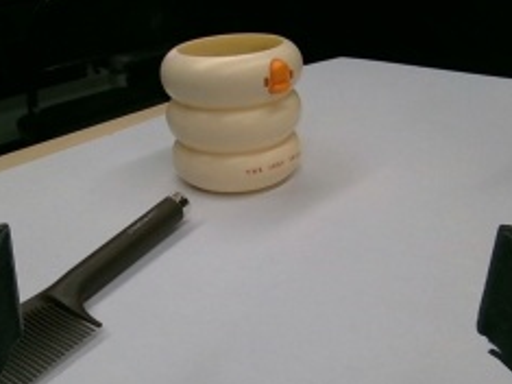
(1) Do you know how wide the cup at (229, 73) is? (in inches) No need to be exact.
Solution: 4 in
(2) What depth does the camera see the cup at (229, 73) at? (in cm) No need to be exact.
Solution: 31 cm
